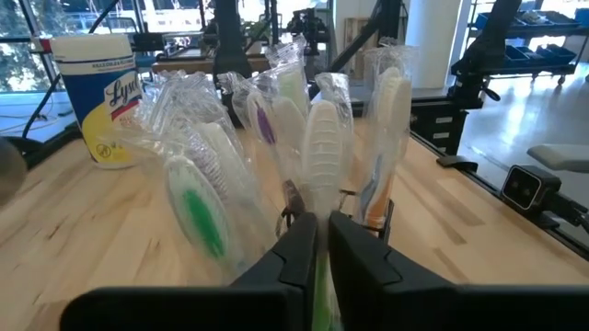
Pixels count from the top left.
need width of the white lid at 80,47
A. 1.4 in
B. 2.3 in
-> A
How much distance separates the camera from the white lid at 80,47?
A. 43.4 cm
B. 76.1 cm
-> A
